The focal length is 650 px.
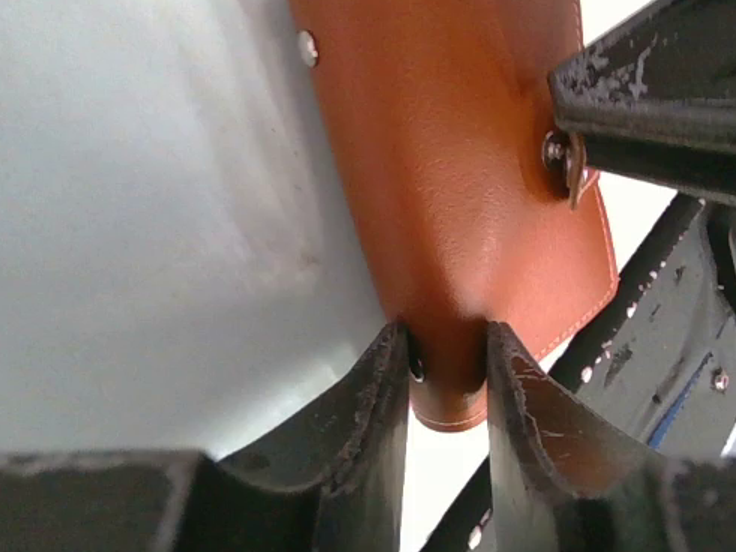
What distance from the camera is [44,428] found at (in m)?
0.117

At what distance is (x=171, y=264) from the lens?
0.126 meters

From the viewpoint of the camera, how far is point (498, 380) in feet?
0.350

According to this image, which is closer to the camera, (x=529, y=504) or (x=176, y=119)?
(x=529, y=504)

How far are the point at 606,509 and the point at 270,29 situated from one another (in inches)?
4.57

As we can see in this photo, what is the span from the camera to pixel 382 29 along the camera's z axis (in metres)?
0.118

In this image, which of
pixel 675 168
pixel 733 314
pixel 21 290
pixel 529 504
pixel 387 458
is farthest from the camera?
pixel 733 314

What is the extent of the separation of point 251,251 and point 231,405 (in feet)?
0.105

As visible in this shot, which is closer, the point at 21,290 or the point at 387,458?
the point at 387,458

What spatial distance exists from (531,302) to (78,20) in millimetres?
107

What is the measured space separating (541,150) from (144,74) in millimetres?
82

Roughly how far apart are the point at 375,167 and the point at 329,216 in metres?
0.021

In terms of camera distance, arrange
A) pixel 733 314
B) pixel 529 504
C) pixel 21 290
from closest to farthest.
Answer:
pixel 529 504 → pixel 21 290 → pixel 733 314

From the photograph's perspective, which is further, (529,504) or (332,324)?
(332,324)

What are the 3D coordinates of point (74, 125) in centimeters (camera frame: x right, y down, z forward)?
(-4.8, -2.5, 11.3)

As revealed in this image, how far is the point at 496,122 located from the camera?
0.132m

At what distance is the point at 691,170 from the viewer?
130mm

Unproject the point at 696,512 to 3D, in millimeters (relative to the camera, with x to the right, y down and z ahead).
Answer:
(16, 12, 30)

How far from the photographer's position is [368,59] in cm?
12.0

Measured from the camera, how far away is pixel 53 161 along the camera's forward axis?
11.2 cm

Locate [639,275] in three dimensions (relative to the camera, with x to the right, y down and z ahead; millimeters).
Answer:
(103, 0, 233)

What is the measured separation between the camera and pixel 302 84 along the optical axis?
137 mm

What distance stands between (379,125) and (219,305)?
4.8 cm
